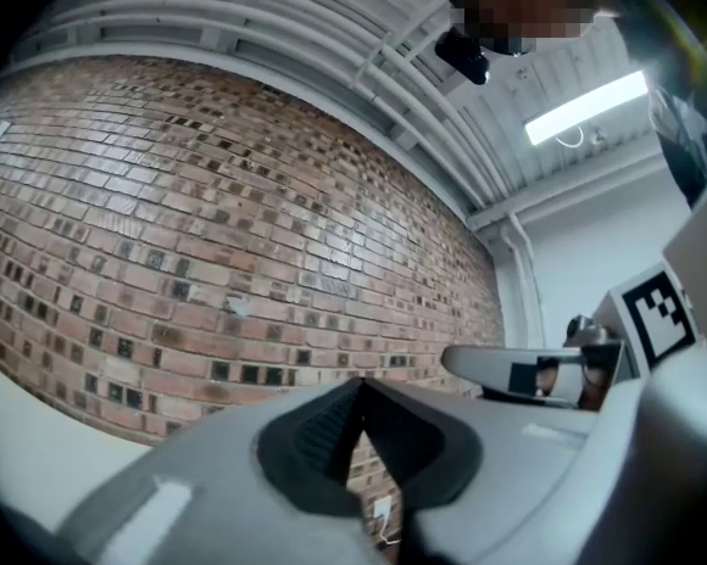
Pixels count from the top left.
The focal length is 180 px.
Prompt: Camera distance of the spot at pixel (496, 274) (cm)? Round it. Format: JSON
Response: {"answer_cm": 197}

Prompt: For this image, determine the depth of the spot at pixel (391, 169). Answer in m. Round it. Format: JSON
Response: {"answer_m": 1.05}

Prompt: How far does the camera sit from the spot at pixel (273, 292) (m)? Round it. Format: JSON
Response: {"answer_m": 0.49}

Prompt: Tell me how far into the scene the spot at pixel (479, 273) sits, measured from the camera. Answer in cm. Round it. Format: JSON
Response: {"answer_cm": 152}

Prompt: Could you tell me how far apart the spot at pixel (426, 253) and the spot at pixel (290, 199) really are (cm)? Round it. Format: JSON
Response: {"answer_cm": 76}

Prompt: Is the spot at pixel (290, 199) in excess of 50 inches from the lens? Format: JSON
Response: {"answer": false}

